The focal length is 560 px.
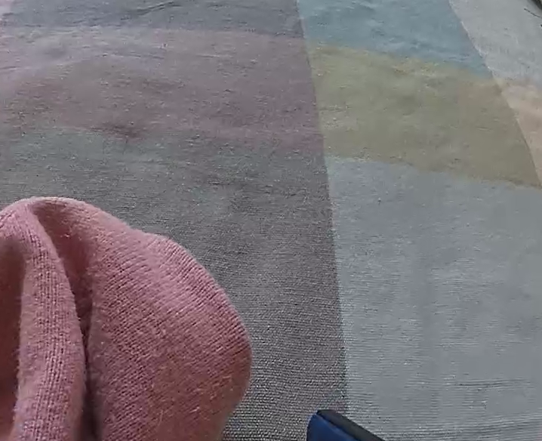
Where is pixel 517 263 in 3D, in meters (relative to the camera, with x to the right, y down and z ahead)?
(0.157, 0.022, 0.330)

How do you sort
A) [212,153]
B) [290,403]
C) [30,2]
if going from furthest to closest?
[30,2] → [212,153] → [290,403]

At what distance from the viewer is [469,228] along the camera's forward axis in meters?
0.339

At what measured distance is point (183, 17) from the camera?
1.392 ft

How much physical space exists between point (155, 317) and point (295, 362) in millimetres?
93

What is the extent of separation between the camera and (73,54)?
37.3 cm

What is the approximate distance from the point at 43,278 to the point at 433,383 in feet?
0.629

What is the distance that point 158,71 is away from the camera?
0.373 m

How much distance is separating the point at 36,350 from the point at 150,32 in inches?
11.73

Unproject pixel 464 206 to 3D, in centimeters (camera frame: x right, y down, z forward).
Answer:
(12.6, -1.1, 35.0)

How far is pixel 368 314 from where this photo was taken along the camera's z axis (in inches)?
11.20

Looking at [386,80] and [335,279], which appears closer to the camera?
[335,279]

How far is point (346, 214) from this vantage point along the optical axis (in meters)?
0.324

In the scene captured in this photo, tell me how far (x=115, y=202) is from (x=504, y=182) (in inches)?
10.36

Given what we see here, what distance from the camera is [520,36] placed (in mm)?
531

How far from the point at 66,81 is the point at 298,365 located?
237 mm

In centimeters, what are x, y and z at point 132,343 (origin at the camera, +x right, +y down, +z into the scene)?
(-4.7, 4.2, 18.4)

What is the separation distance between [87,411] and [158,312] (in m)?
0.042

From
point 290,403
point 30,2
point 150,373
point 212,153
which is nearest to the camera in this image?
point 150,373

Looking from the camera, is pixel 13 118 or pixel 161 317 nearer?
pixel 161 317

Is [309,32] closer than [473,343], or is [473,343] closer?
[473,343]

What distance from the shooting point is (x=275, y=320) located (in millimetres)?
271

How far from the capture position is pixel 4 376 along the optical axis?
0.177 m
